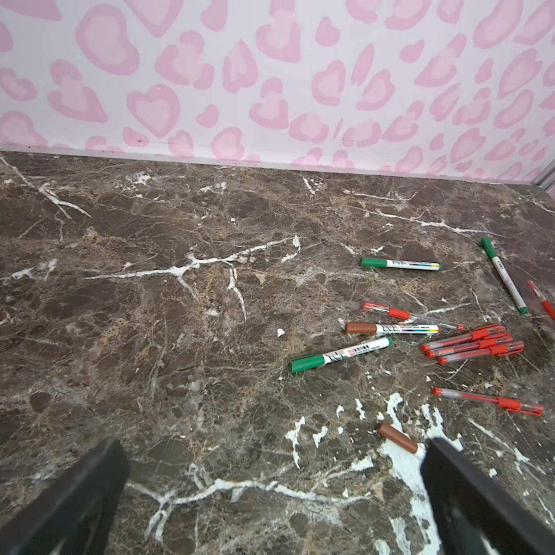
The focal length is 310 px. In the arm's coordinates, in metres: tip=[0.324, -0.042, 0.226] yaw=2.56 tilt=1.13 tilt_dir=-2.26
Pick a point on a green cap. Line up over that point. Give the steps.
Green cap: at (305, 363)
Spot straight below the gripper: (208, 505)
Gap right in the picture ~ 0.090 m
Gap up in the picture ~ 0.121 m
Picture right, in the arm's axes = (cos(yaw), sin(yaw)) = (cos(2.56), sin(2.56)) = (-0.836, 0.549)
Picture up, in the arm's axes = (-sin(yaw), cos(yaw)) = (-0.549, -0.836)
Move = gap right * picture right + gap up * picture up = 0.090 * (-0.836, 0.549) + 0.121 * (-0.549, -0.836) = (-0.142, -0.052) m
Goal = tip + move = (0.324, -0.042) + (-0.142, -0.052) = (0.182, -0.094) m
Distance to move = sqrt((-0.142)**2 + (-0.052)**2) = 0.151 m
Lined up already (within 0.02 m)? 0.151 >= 0.02, so no
